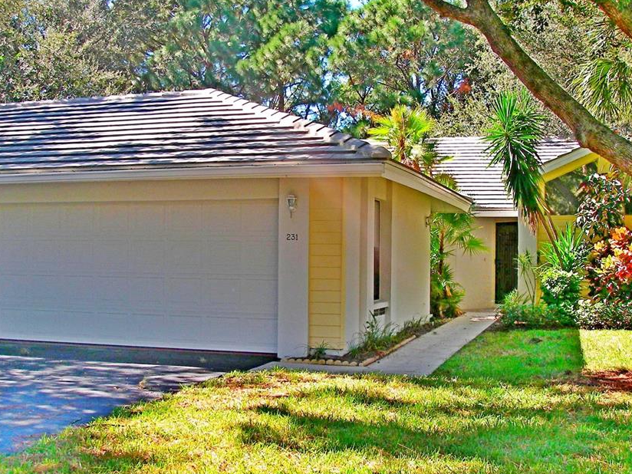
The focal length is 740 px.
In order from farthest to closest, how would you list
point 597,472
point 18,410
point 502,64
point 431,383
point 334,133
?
point 502,64 → point 334,133 → point 431,383 → point 18,410 → point 597,472

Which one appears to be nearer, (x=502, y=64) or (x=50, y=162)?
(x=50, y=162)

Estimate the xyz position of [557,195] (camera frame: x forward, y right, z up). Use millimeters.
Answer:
(16290, 5326, 905)

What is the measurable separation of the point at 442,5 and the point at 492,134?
6.59 m

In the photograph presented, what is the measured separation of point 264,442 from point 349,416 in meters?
1.06

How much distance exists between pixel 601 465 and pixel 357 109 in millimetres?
23921

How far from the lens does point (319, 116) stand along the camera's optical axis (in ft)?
94.0

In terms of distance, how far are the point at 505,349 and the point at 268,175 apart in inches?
171

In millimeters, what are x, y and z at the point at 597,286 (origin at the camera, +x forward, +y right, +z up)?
(14077, 5375, -947)

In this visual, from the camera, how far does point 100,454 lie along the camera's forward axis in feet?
16.7

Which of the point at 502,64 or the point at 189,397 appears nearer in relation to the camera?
the point at 189,397

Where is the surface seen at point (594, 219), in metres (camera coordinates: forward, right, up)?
(14.91, 5.62, 0.35)

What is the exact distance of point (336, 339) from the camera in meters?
9.60

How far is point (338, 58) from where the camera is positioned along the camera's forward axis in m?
27.3

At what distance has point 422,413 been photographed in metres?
6.44

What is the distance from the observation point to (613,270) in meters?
13.6

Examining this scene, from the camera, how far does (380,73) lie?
91.8ft

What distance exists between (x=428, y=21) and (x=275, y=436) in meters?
24.7

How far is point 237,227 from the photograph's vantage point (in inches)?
394

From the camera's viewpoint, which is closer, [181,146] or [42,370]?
[42,370]

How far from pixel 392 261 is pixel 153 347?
3919 millimetres

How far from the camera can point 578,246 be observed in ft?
47.8

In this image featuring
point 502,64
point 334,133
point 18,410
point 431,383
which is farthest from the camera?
point 502,64
